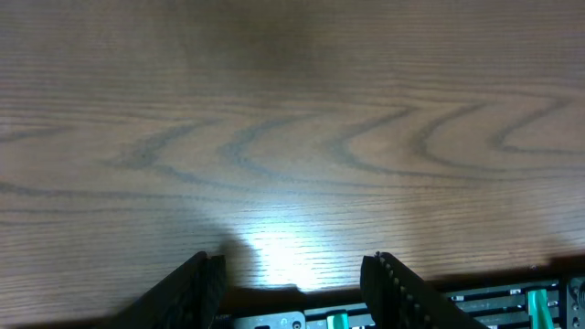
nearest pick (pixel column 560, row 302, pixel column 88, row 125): pixel column 88, row 125
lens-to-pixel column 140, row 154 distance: 30.5 centimetres
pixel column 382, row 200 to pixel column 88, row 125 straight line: 32.0 centimetres
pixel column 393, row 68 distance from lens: 32.7 centimetres
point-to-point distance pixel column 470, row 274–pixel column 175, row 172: 35.8 centimetres
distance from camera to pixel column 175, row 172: 31.0 centimetres
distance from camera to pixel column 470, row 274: 35.1 centimetres
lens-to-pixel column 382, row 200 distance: 33.5 centimetres
